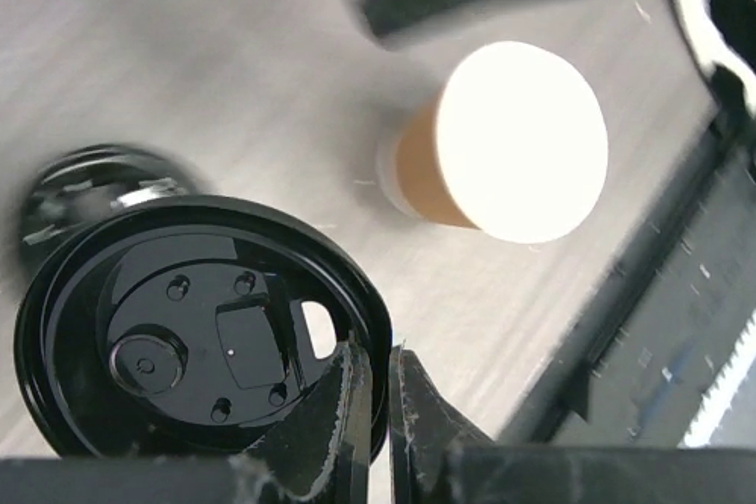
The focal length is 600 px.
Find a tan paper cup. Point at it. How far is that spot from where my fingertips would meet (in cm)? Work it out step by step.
Where the fingertips would meet: at (377, 357), depth ≈ 14.9 cm
Tan paper cup: at (511, 146), depth ≈ 26.3 cm
Ahead = object depth - fingertip depth = 26.3 - 14.9 = 11.4 cm
Right of the fingertips ≈ 5.7 cm
Down from the fingertips ≈ -8.0 cm
Distance = √(ahead² + right² + down²) = √(11.4² + 5.7² + (-8.0)²) = 15.0 cm
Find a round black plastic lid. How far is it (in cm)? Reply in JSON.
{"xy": [194, 344], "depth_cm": 15.1}
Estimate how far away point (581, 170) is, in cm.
28.0
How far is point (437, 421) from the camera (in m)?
0.094
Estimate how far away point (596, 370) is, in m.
0.418
